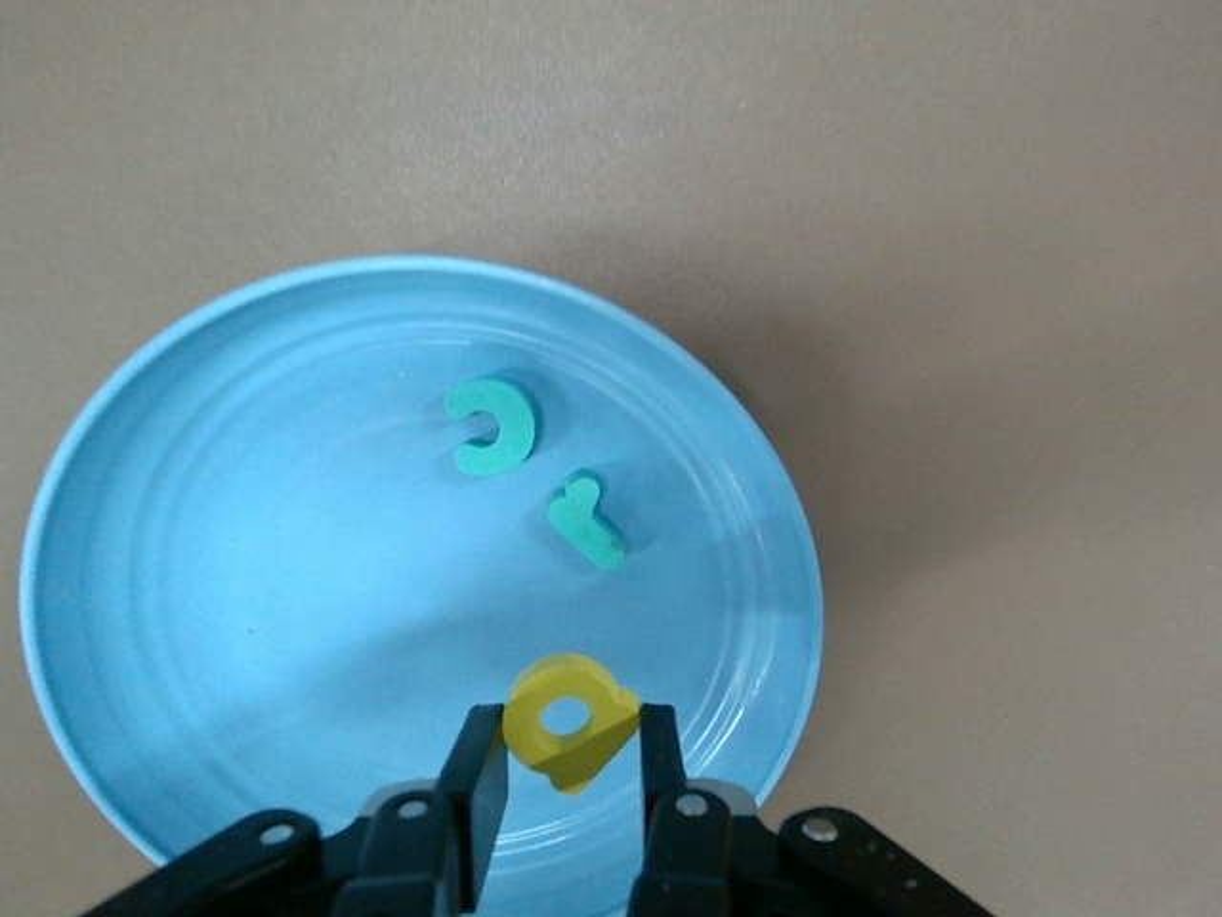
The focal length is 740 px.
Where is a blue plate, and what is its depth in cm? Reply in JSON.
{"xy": [231, 575], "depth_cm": 19.9}
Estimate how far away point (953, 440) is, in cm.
20.6
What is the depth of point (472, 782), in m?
0.129
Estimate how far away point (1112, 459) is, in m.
0.211
